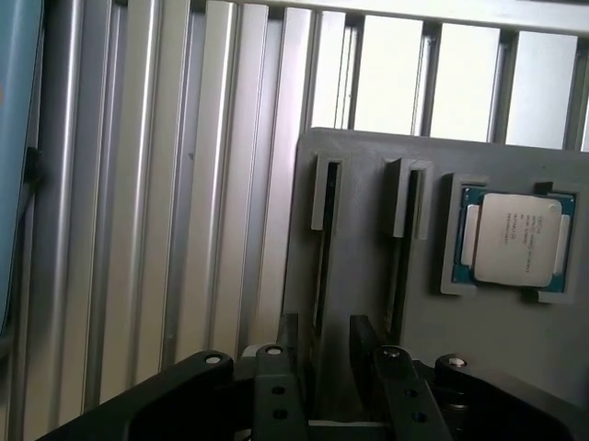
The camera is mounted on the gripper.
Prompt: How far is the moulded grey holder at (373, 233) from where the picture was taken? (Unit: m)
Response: 0.182

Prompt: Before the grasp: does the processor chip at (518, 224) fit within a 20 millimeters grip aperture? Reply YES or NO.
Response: NO

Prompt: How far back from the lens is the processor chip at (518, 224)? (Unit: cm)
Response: 16.7

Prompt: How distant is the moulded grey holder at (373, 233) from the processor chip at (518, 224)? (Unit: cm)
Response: 6.7

